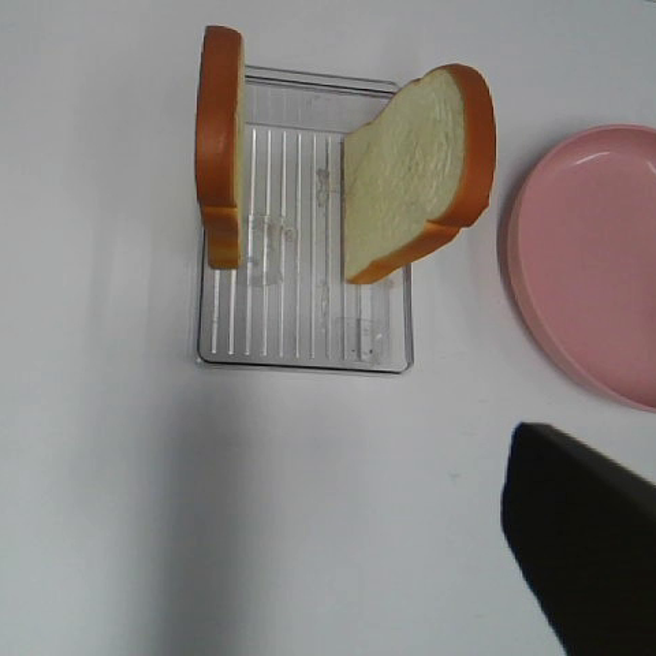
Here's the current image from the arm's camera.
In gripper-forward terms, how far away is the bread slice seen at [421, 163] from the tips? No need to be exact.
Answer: 28 centimetres.
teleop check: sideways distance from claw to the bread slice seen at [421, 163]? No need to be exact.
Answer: 11 centimetres right.
